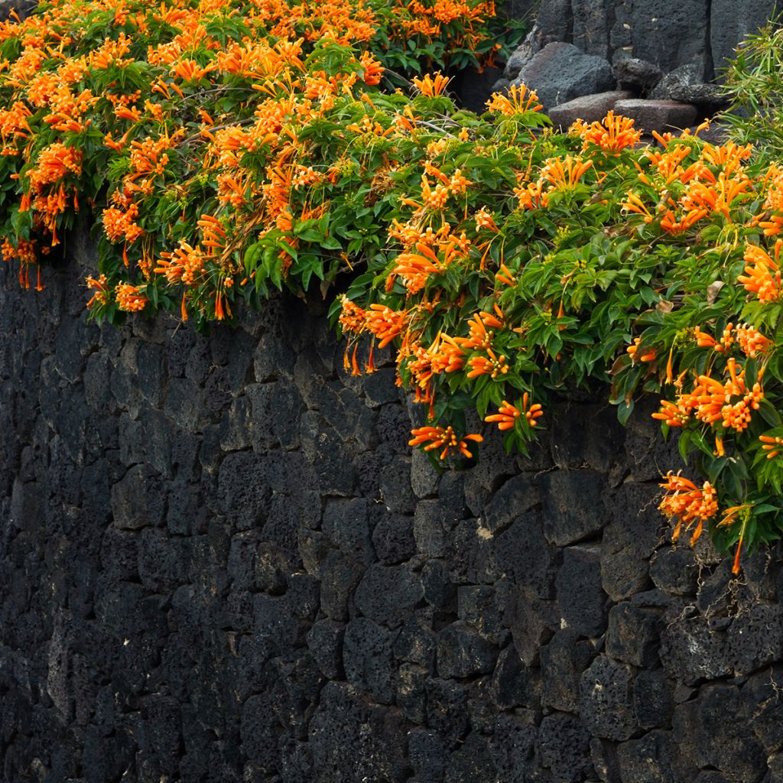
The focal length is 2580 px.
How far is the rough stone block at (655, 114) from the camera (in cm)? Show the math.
Opposite edges: (614, 113), (697, 117)
Physical size ≈ 38.4 cm
Size in the image = √((697 − 614)² + (117 − 113)²) = 83 px
Distance = focal length × physical size ÷ size in the image = 2580 × 38.4 ÷ 83 = 1193.6 cm
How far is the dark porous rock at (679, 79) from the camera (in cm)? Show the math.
Opposite edges: (649, 98), (703, 68)
Physical size ≈ 29.7 cm
Size in the image = √((703 − 649)² + (98 − 68)²) = 62 px
Distance = focal length × physical size ÷ size in the image = 2580 × 29.7 ÷ 62 = 1235.9 cm
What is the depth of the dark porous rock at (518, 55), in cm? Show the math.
Opposite edges: (539, 31), (496, 85)
Physical size ≈ 36.9 cm
Size in the image = √((539 − 496)² + (85 − 31)²) = 69 px
Distance = focal length × physical size ÷ size in the image = 2580 × 36.9 ÷ 69 = 1379.7 cm
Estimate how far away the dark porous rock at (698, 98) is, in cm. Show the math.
Opposite edges: (669, 91), (729, 102)
Physical size ≈ 28.8 cm
Size in the image = √((729 − 669)² + (102 − 91)²) = 61 px
Distance = focal length × physical size ÷ size in the image = 2580 × 28.8 ÷ 61 = 1218.1 cm
